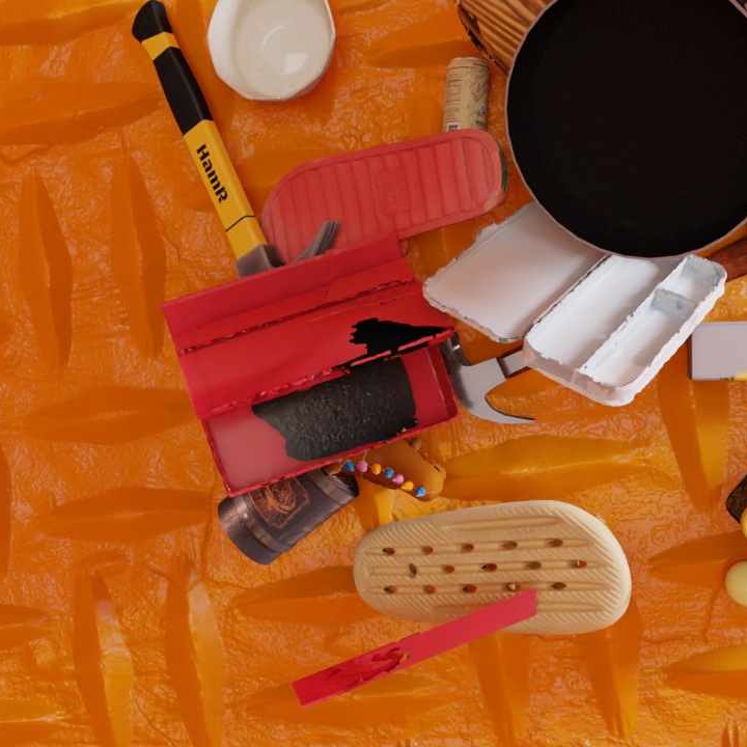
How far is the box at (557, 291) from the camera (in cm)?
76.6
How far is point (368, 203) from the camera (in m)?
0.828
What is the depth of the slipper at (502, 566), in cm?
85.0
